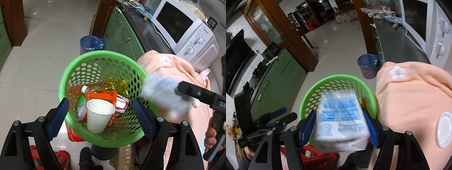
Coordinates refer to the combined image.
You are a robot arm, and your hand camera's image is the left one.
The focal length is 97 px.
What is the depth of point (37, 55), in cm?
103.0
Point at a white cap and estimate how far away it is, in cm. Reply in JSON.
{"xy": [85, 89], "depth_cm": 35.2}
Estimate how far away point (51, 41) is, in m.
1.222
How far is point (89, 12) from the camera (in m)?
2.032
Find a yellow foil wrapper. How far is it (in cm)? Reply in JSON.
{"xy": [116, 82], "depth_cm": 34.5}
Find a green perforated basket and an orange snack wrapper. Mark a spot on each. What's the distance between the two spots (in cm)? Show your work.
Green perforated basket: pixel (75, 72), depth ~ 25.9 cm
Orange snack wrapper: pixel (102, 96), depth ~ 28.4 cm
Difference in the image plane ~ 10.3 cm
Depth difference = 28.4 - 25.9 = 2.5 cm
Total distance = sqrt(difference in the image plane**2 + depth difference**2) = sqrt(10.3**2 + 2.5**2) = 10.6 cm
